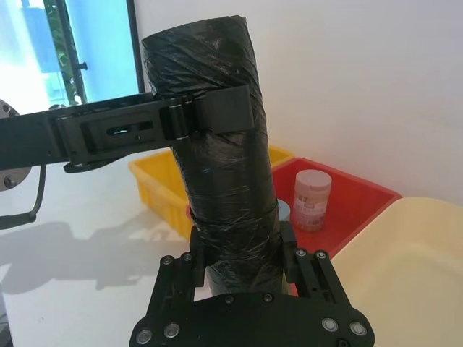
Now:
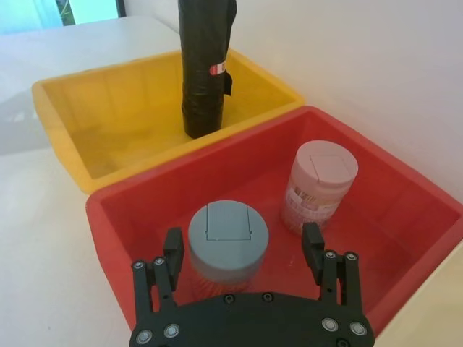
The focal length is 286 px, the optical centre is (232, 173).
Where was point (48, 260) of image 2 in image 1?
[152, 261]
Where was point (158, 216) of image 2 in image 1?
hidden
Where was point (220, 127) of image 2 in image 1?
hidden
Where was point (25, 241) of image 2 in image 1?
[134, 253]
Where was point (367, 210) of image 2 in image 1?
[347, 212]
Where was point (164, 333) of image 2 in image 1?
on the gripper
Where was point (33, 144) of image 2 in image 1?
[120, 203]
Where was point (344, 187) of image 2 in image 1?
[327, 189]
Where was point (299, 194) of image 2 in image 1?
[301, 199]
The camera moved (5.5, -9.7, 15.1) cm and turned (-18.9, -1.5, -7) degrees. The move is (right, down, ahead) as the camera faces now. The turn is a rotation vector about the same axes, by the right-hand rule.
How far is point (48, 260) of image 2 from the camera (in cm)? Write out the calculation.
In image 1: (152, 261)
Lens distortion: small
Corrected for the turn = (152, 261) rotated by (18.9, 1.5, 7) degrees = (159, 155)
Shift in x = 159 − 48 = 111 px
Pixels from centre = 159 − 232 = -73 px
Depth = (focal length × move right − pixels from centre × move ahead) / shift = (286 × 5.5 − (-73) × 15.1) / 111 = (1573 − (-1102.3)) / 111 = 2675.3 / 111 = 24.1 cm
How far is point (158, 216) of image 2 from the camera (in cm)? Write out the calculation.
In image 1: hidden, so can't triangulate
Estimated depth ≈ 24.5 cm
